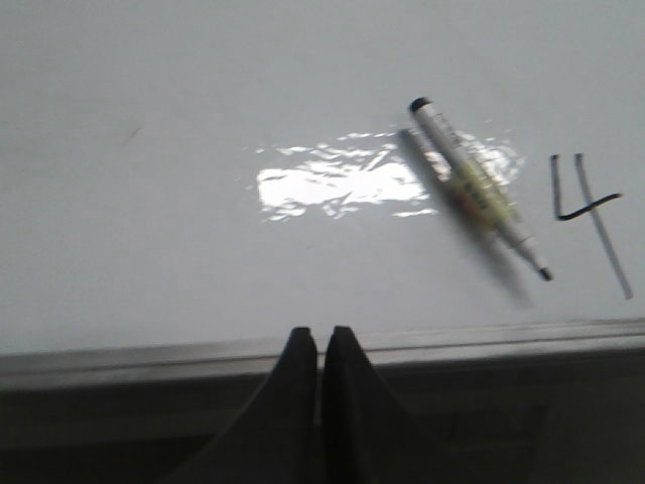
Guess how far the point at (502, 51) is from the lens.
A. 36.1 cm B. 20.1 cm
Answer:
A
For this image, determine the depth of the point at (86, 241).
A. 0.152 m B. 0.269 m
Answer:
B
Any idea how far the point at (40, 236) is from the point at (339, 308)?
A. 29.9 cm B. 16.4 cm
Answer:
B
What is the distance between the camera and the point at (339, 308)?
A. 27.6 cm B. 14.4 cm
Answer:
A
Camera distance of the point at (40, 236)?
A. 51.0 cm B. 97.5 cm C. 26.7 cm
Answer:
C
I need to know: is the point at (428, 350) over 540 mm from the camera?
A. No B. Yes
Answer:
A
